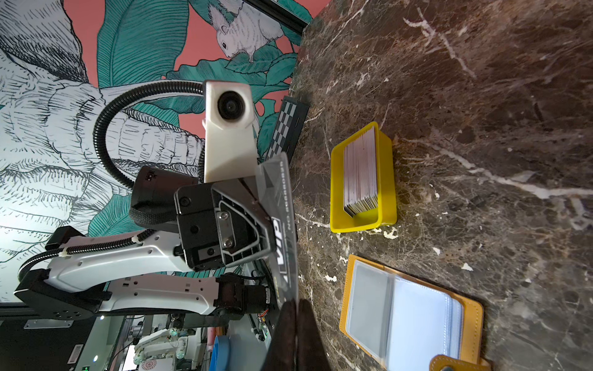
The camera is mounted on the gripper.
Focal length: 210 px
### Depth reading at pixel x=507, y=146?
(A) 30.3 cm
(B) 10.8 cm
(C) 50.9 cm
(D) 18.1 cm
(D)

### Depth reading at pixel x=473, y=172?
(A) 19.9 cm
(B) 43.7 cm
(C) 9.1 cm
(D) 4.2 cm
(A)

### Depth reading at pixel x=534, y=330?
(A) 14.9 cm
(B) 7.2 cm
(A)

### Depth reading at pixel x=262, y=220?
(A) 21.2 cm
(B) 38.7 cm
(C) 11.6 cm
(C)

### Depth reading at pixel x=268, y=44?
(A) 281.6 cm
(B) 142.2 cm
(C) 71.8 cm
(C)

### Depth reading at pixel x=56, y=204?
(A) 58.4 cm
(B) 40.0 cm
(A)

